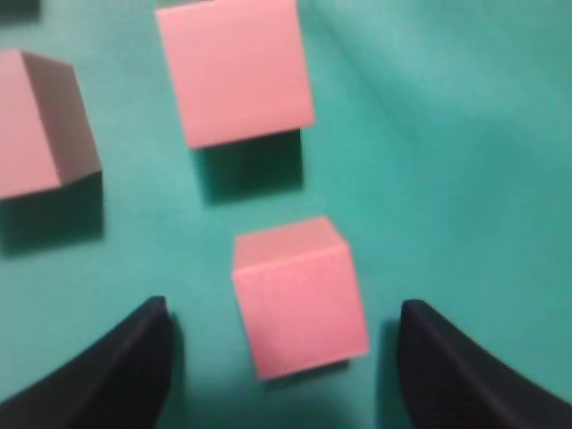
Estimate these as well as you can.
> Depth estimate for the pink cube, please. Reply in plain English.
The z-distance from the camera to the pink cube is 0.109 meters.
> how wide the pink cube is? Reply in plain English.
The width of the pink cube is 0.030 meters.
